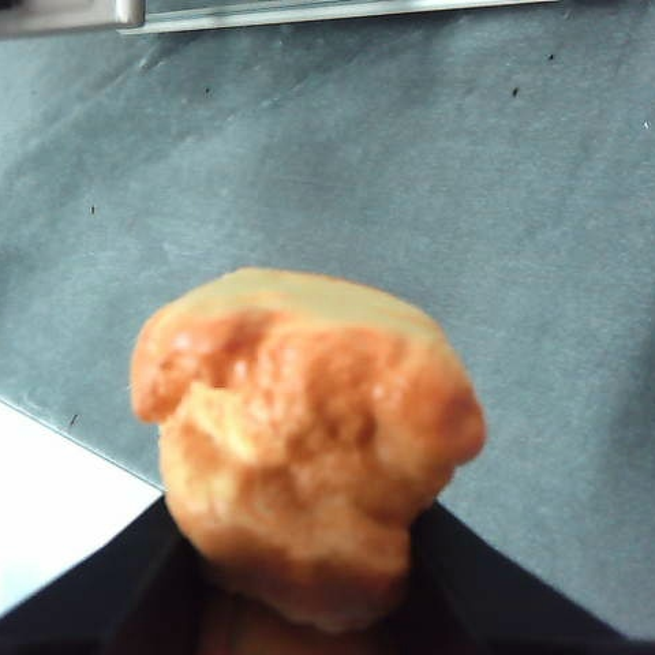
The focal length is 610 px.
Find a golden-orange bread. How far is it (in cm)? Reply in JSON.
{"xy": [307, 437], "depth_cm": 7.7}
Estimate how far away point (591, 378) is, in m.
0.256
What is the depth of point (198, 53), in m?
0.446
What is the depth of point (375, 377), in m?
0.079
